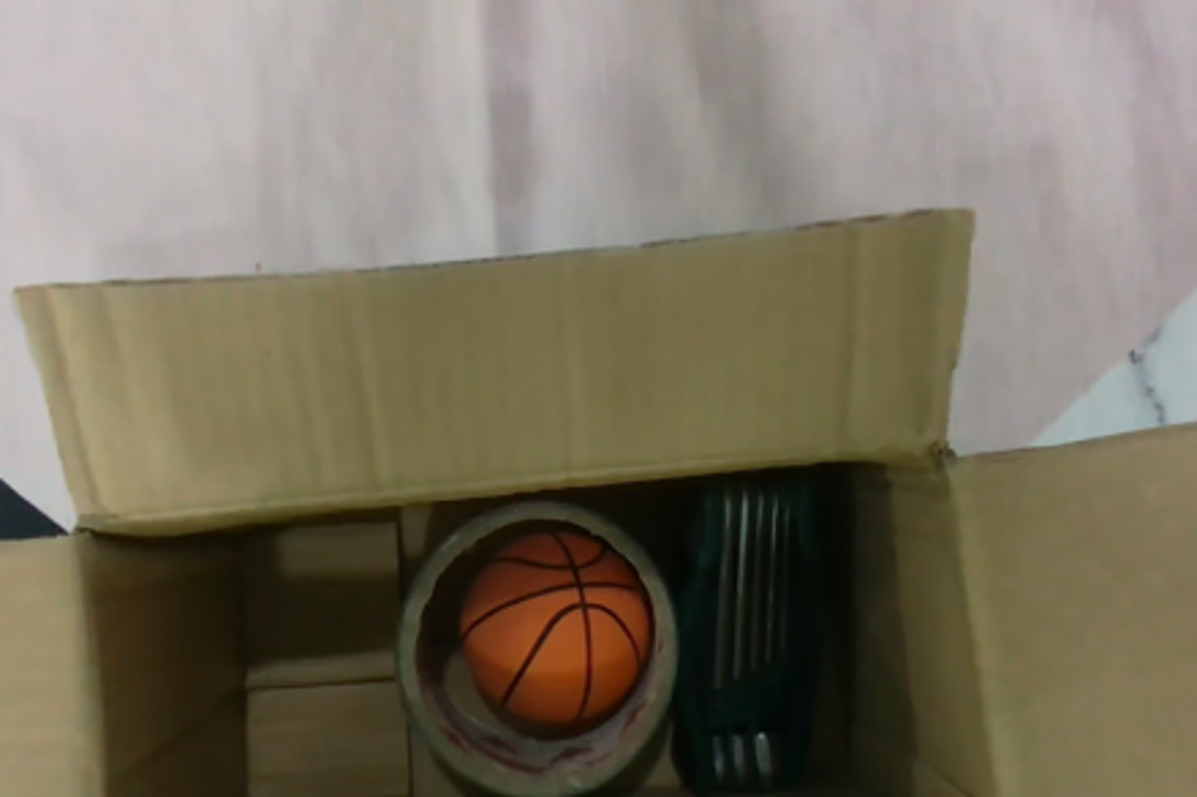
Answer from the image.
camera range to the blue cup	Not in frame
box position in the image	(480, 365)
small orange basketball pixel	(556, 624)
